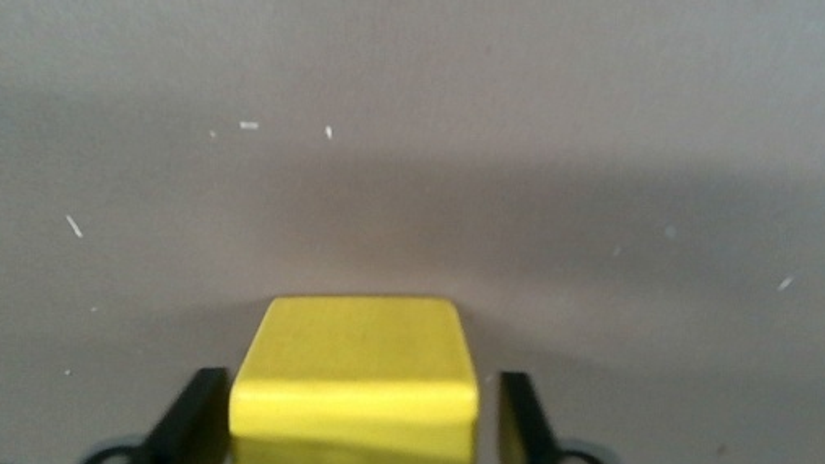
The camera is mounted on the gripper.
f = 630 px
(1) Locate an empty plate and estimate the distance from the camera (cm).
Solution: I can't answer that: there isn't an empty plate in the photo.
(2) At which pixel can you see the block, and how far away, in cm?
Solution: (353,422), 12.3 centimetres
